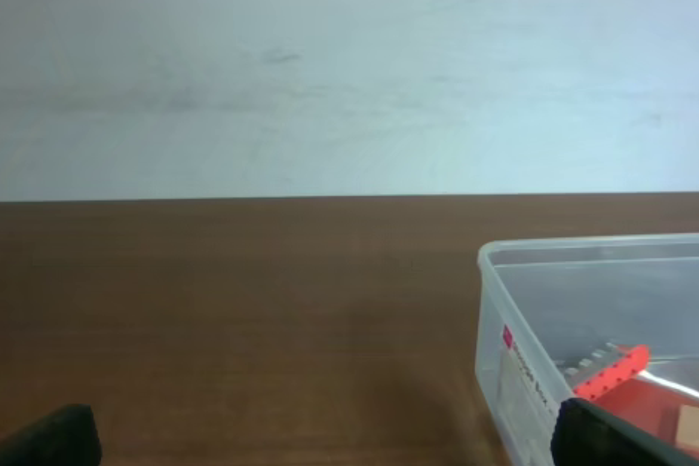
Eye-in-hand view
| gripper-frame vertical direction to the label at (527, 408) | down |
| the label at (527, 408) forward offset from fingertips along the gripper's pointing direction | 11.2 cm |
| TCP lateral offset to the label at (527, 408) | right 10.0 cm |
